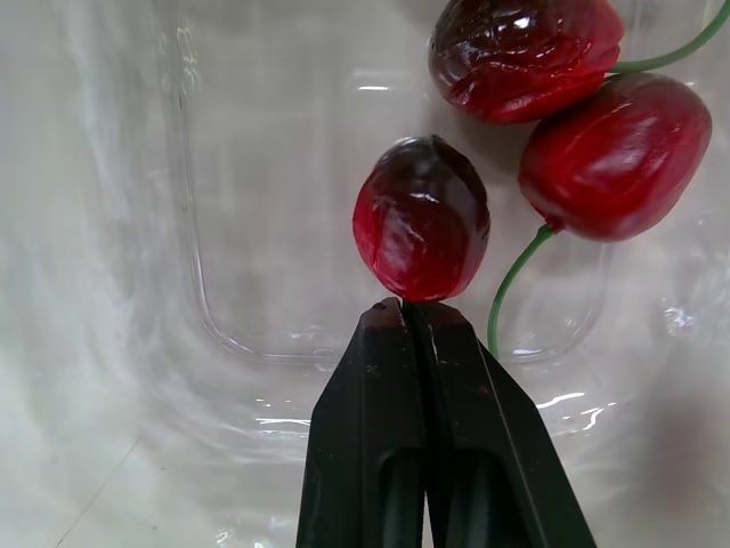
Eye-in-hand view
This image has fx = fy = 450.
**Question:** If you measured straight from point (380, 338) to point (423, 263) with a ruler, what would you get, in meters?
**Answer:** Straight line: 0.018 m.

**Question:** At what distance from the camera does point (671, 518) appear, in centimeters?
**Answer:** Its depth is about 11.9 cm.

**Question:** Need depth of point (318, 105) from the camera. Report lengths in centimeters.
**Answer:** Estimated at 10.0 cm.

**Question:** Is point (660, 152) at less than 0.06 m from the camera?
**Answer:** No.

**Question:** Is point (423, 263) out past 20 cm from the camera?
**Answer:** No.

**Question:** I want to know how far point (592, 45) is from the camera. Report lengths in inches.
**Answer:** Depth: 2.9 in.

